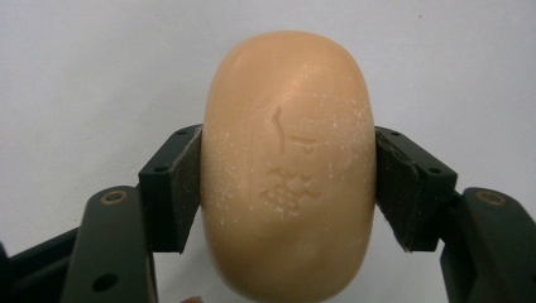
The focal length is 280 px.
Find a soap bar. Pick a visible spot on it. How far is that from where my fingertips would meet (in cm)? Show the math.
Where the fingertips would meet: at (280, 139), depth ≈ 10.8 cm
Soap bar: at (288, 145), depth ≈ 8.0 cm
Ahead = object depth − fingertip depth = 8.0 − 10.8 = -2.8 cm
Right of the fingertips ≈ 0.1 cm
Down from the fingertips ≈ 0.3 cm
Distance = √(ahead² + right² + down²) = √((-2.8)² + 0.1² + 0.3²) = 2.8 cm
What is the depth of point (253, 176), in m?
0.080
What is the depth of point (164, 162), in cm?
7.7
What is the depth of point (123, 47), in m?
0.151
